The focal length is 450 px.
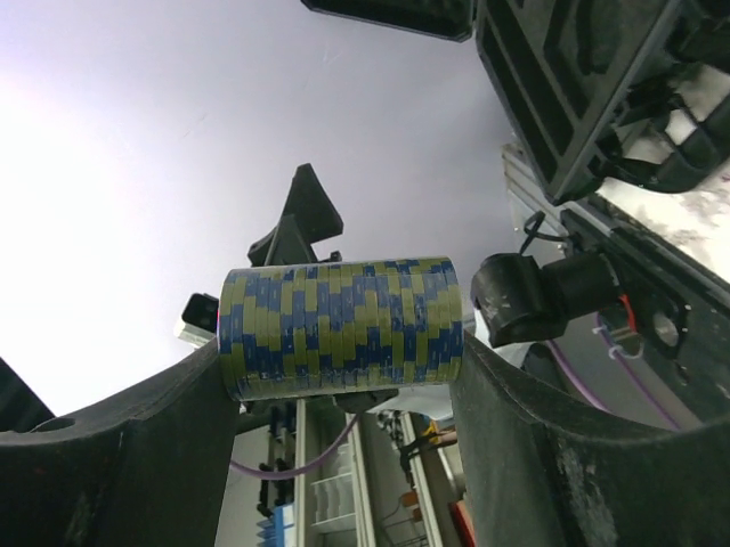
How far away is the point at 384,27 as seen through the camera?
0.565 metres

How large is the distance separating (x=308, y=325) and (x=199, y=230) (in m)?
0.634

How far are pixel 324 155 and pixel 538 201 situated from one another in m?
0.307

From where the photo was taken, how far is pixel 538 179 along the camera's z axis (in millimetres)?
432

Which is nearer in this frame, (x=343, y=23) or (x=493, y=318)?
(x=493, y=318)

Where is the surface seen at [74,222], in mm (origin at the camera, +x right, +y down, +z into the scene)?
(-441, -81, 664)

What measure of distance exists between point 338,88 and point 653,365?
49.5cm

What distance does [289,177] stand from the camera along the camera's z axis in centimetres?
66.0

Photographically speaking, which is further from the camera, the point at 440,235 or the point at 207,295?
the point at 440,235

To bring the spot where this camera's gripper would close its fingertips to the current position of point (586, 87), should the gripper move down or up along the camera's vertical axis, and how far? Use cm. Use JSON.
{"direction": "up", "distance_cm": 15.4}

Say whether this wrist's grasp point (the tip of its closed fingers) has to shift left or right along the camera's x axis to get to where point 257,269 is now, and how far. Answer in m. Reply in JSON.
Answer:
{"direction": "left", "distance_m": 0.027}

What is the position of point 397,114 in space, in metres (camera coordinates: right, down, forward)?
(0.040, -0.227, 0.625)

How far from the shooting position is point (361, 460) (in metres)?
2.793

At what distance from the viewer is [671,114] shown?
0.865ft

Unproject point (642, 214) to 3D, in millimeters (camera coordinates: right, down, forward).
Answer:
(233, -53, 376)

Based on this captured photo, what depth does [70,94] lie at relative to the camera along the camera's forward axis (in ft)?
1.865

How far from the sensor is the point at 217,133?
0.616 metres

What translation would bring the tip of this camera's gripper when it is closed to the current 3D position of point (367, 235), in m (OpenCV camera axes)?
(0.005, -0.087, 0.577)

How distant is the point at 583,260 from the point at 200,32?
0.520m

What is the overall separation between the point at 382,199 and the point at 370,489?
2.413m

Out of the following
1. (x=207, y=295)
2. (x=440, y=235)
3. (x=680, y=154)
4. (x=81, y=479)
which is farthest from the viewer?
(x=440, y=235)

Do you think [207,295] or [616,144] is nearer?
[616,144]

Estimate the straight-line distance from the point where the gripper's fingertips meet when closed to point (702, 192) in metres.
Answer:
0.287

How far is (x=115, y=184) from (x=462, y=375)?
0.683 meters

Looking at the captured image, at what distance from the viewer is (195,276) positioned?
0.738 meters

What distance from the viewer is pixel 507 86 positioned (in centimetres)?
44.4

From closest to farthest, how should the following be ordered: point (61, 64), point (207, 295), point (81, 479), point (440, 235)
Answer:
point (81, 479) → point (207, 295) → point (61, 64) → point (440, 235)
